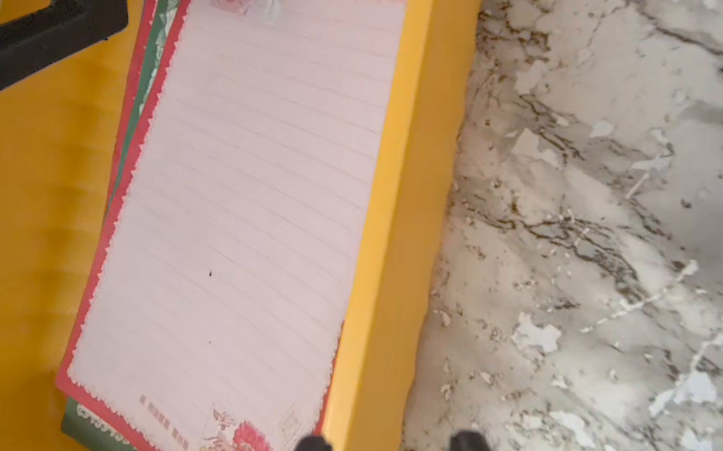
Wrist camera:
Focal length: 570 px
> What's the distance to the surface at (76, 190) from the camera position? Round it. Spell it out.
Thirty-one centimetres.
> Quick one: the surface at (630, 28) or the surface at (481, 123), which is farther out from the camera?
The surface at (481, 123).
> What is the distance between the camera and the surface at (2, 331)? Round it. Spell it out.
Thirty centimetres.
